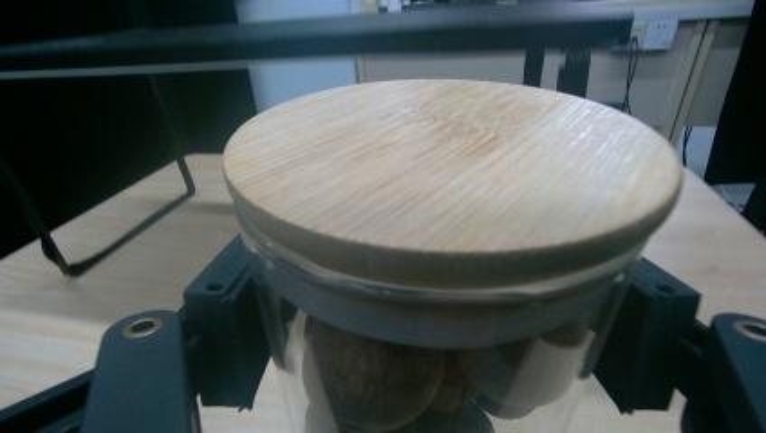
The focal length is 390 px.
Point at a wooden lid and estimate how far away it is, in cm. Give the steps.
Position in the image: (432, 183)
Opposite edges: (228, 183), (680, 183)
Apparent size = 680 - 228 = 452 px
Actual size ~ 6.7 cm
Depth = focal length * actual size / apparent size = 390 * 6.7 / 452 = 5.8 cm
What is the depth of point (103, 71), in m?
0.259
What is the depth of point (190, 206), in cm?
53.0
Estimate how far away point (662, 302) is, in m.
0.071
